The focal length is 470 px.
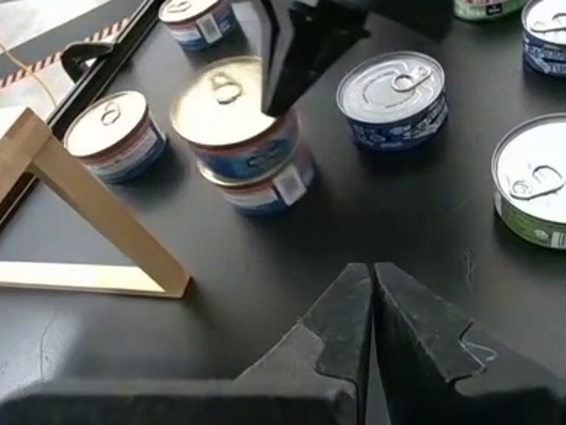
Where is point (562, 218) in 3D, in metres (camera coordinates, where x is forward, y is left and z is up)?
(0.246, -0.154, -0.003)

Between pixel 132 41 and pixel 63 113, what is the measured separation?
14.7 centimetres

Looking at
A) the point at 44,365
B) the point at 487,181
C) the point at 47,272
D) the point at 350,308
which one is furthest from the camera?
the point at 47,272

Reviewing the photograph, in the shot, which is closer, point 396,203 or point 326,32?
point 326,32

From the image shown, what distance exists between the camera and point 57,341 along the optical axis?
0.37 metres

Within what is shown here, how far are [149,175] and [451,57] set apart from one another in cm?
30.0

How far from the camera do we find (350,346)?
2.60 inches

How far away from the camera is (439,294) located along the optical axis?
281mm

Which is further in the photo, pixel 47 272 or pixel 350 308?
pixel 47 272

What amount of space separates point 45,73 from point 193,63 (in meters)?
2.64

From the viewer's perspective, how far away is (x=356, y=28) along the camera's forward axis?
27.0 centimetres

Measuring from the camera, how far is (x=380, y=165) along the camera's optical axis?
362 mm

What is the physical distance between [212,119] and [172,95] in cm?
22.9

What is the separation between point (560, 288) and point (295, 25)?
21.3 centimetres

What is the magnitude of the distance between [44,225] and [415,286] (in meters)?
0.46

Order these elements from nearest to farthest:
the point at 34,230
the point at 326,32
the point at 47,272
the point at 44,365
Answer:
the point at 326,32
the point at 44,365
the point at 47,272
the point at 34,230

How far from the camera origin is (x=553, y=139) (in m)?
0.28

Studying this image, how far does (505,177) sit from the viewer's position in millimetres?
276

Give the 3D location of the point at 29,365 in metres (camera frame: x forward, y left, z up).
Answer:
(0.369, 0.186, -0.113)

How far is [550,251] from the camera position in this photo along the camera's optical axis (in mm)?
270

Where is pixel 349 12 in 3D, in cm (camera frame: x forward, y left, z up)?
(26.2, -3.8, 11.3)

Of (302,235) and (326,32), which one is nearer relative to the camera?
(326,32)

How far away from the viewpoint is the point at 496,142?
0.33 meters
